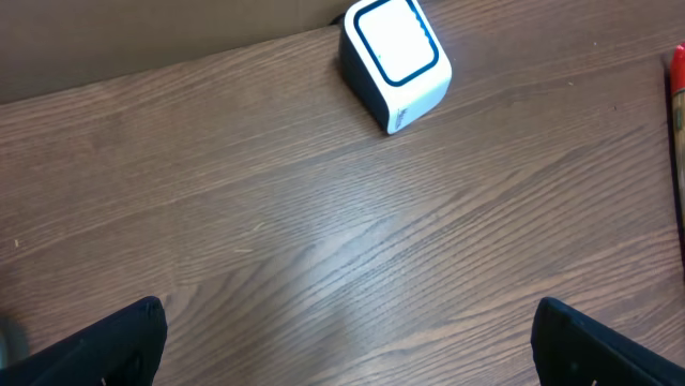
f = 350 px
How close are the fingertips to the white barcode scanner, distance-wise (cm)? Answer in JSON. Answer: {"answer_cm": 31.0}
